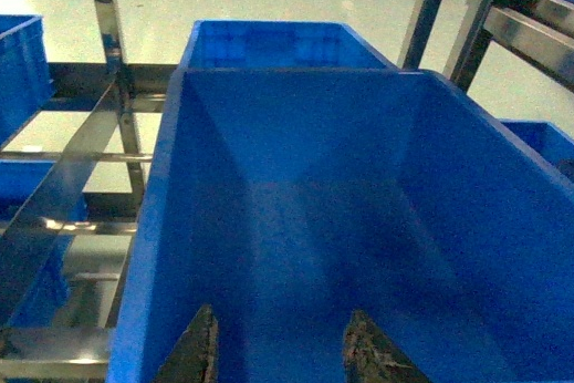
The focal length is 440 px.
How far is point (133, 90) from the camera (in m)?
1.044
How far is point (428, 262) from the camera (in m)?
0.534
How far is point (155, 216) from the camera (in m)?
0.318
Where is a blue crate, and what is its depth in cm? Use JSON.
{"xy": [221, 42], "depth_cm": 96.3}
